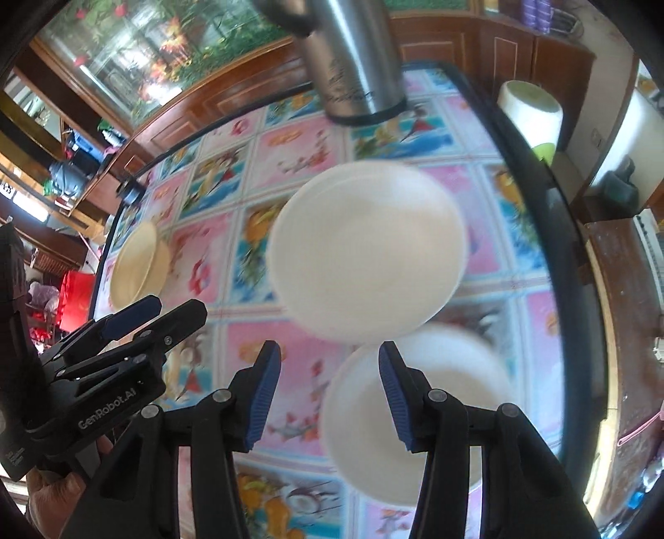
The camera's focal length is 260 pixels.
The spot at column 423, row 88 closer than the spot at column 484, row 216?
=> no
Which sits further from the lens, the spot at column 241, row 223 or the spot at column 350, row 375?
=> the spot at column 241, row 223
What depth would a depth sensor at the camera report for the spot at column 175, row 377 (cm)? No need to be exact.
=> approx. 25cm
